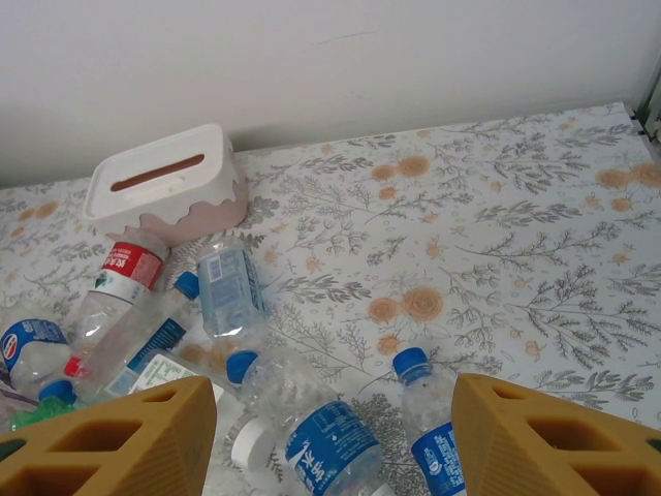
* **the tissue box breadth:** 0.20 metres
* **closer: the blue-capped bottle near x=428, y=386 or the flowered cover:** the blue-capped bottle
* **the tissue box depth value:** 0.49 metres
